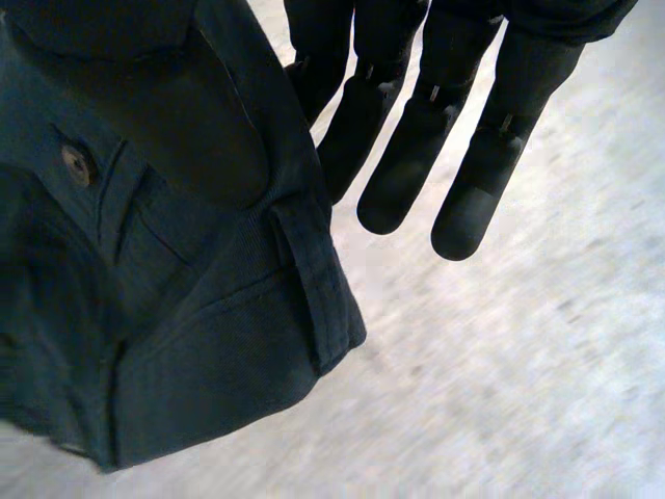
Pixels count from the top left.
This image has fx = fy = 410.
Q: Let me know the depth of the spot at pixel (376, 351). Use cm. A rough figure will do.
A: 56 centimetres
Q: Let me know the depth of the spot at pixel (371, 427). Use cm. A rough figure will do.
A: 53 centimetres
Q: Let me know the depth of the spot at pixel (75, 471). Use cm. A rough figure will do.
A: 45 centimetres
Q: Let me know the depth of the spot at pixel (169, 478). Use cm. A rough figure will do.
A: 46 centimetres
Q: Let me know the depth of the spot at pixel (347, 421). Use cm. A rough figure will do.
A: 53 centimetres
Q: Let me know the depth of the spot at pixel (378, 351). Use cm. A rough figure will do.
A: 56 centimetres
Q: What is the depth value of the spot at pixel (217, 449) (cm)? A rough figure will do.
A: 49 centimetres
